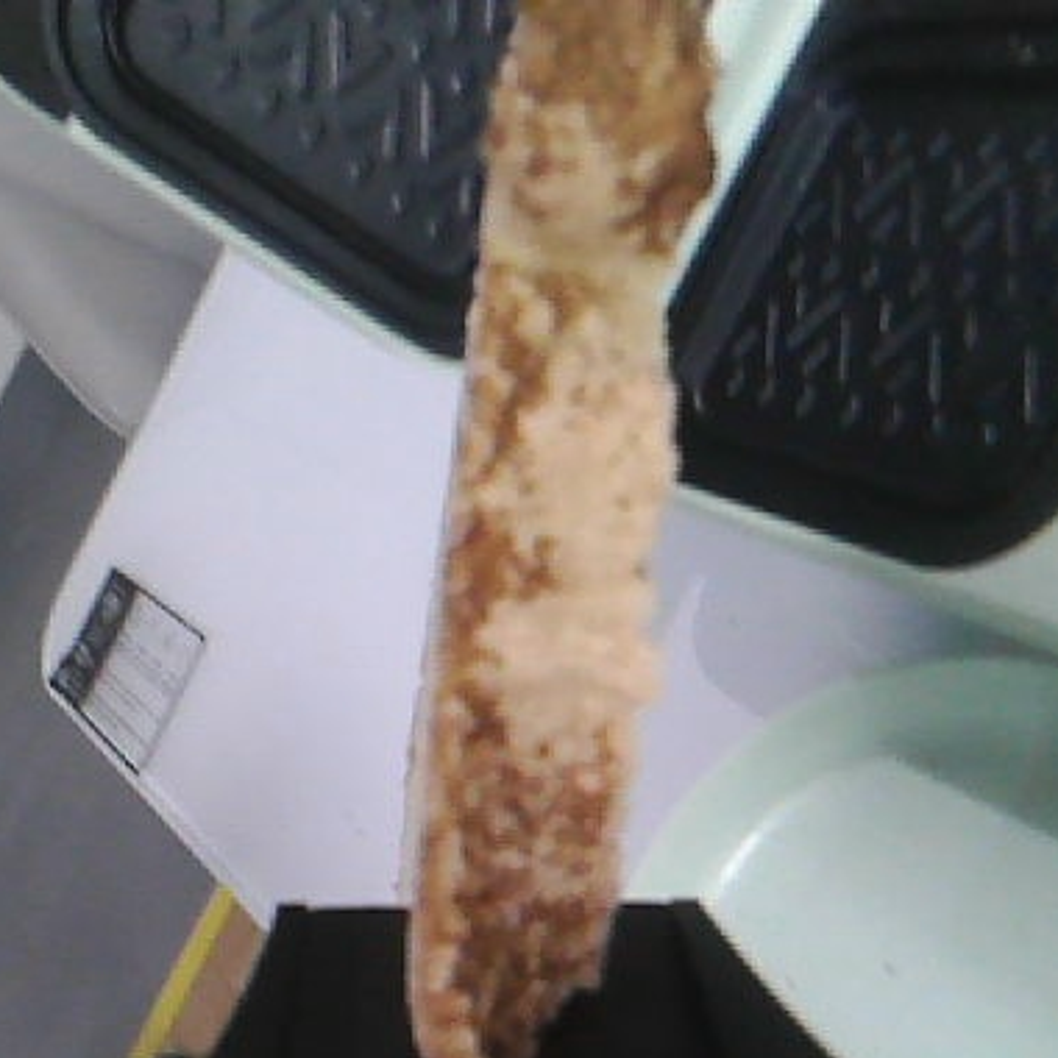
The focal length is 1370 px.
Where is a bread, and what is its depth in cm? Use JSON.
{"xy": [599, 165], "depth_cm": 8.4}
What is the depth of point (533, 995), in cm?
9.5
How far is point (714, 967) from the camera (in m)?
0.103
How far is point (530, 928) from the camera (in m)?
0.094
